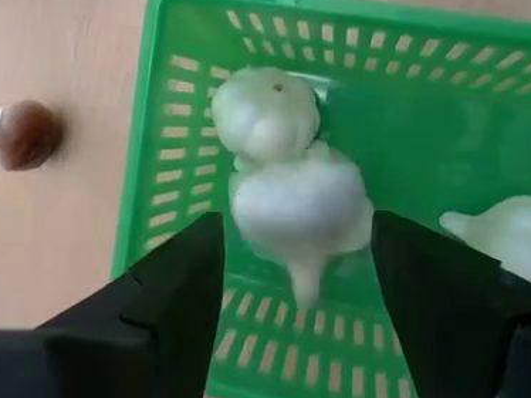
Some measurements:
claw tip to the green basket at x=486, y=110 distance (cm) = 9.3
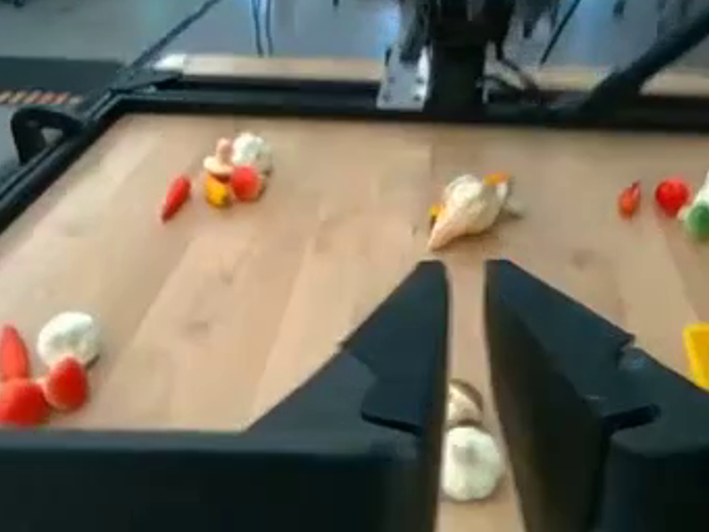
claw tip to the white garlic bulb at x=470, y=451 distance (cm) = 25.5
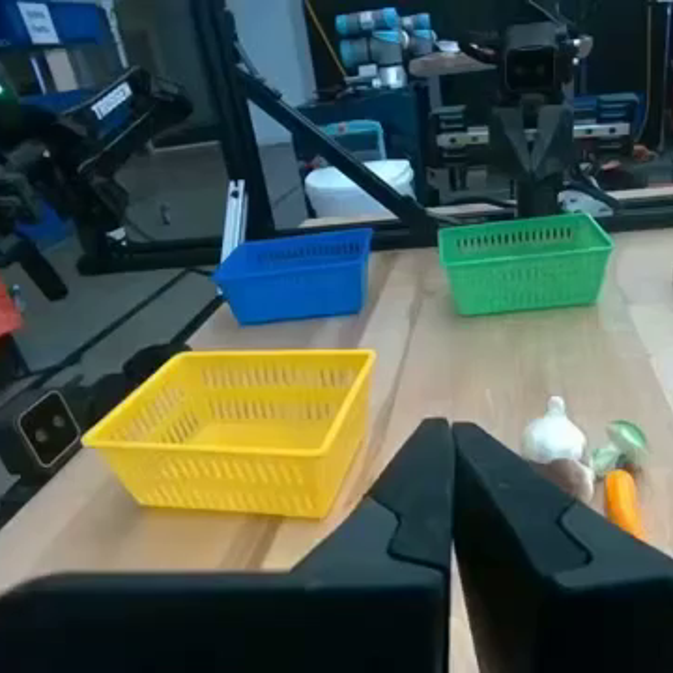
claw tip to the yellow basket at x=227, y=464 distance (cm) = 24.7
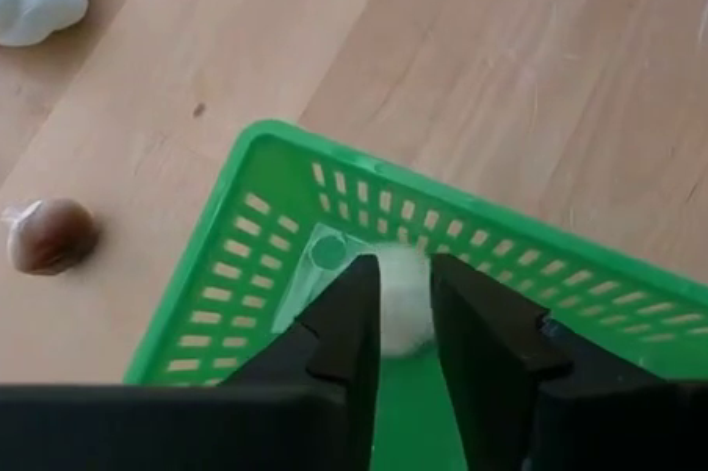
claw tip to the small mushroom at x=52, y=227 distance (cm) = 13.2
